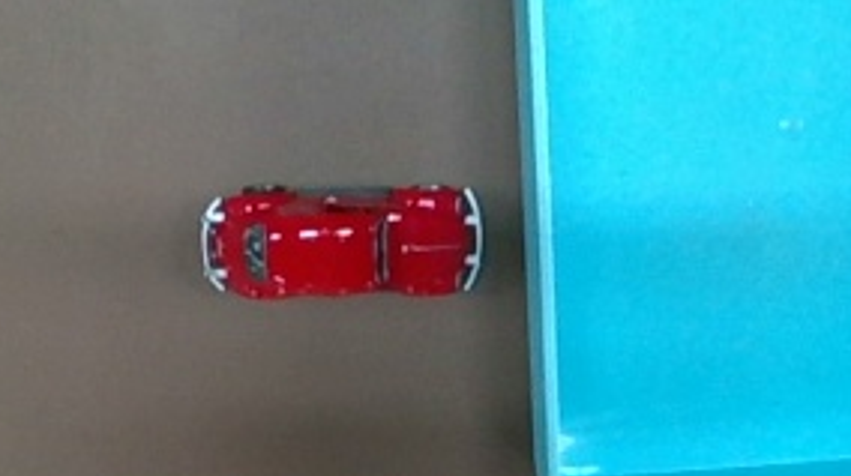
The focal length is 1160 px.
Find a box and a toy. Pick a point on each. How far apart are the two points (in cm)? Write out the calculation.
Box: pixel (798, 151), depth ≈ 48.2 cm
Toy: pixel (346, 240), depth ≈ 45.9 cm
Offset across the image ≈ 19.4 cm
Depth offset = 48.2 - 45.9 = 2.3 cm
Straight-line distance = √(offset across the image² + depth offset²) = √(19.4² + 2.3²) = 19.5 cm
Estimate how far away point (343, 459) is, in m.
0.525
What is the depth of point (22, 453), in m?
0.530
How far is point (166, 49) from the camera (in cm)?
48.2
